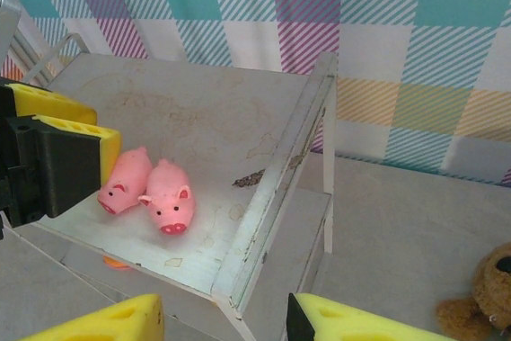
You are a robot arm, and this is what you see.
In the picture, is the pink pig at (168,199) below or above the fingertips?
Above
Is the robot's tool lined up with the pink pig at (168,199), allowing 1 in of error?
No
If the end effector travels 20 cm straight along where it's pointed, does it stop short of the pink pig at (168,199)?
No
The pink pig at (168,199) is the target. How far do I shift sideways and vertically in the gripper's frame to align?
Left: 1.3 in, then down: 1.4 in
